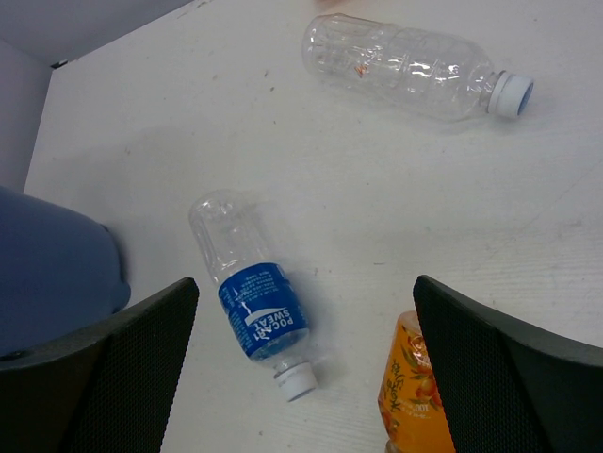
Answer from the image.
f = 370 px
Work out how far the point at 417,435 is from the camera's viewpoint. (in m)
0.230m from the camera.
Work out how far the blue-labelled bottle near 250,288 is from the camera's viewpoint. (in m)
0.318m from the camera.
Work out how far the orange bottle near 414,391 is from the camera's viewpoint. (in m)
0.229m from the camera.
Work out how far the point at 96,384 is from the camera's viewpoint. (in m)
0.079m from the camera.
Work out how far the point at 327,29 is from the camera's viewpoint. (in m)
0.343m from the camera.
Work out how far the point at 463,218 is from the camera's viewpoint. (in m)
0.305m from the camera.
